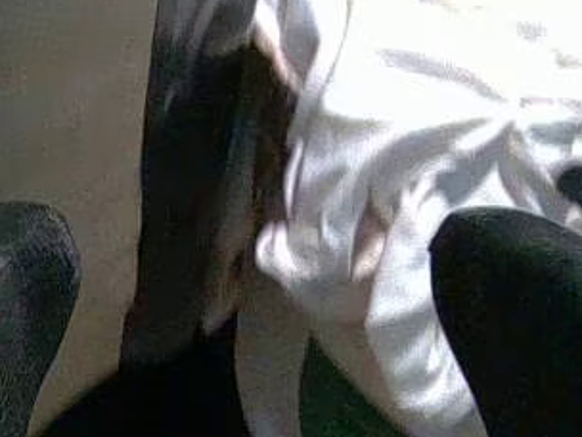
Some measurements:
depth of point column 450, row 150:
39 cm
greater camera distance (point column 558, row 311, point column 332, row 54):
point column 332, row 54
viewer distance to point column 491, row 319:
9 cm
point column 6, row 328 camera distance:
7 cm
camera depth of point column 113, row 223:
34 cm
